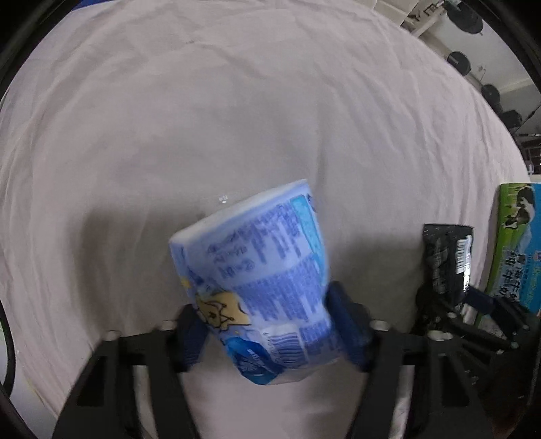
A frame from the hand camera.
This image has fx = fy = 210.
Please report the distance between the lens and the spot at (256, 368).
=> 8.5 cm
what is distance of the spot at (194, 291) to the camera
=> 8.1 cm
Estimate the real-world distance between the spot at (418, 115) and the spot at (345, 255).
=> 14.6 cm
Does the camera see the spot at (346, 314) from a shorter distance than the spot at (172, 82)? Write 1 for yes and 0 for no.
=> 1
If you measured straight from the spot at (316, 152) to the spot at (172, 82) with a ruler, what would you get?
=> 11.4 cm
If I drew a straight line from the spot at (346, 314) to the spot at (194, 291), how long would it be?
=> 6.6 cm
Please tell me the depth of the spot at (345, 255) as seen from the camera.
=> 13.3 cm
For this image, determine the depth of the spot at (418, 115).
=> 13.1 cm
